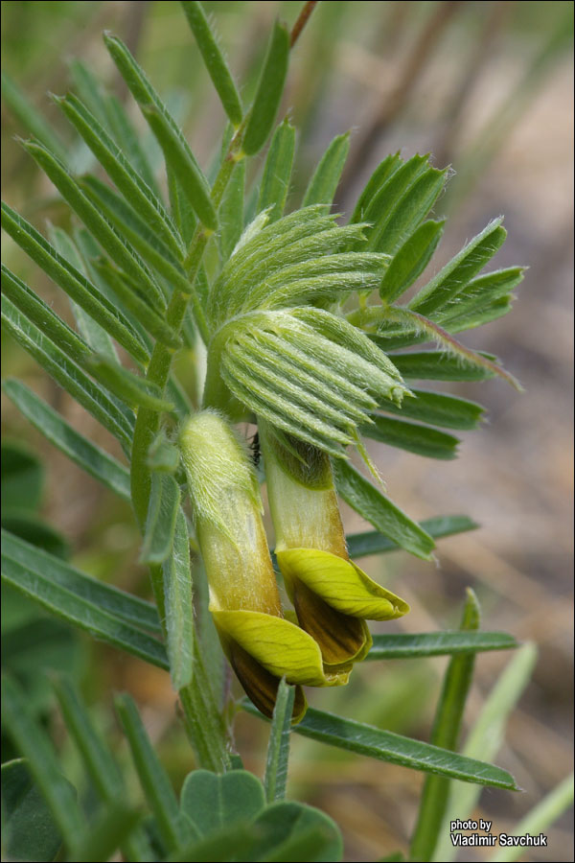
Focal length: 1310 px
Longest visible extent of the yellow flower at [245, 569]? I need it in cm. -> ~2.5 cm.
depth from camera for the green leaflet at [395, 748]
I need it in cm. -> ~10.9 cm.
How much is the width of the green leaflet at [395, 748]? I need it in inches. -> ~0.1 in.
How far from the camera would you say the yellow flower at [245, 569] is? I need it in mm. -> ~102 mm.
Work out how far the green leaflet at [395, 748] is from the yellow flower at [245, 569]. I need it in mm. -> ~21 mm.
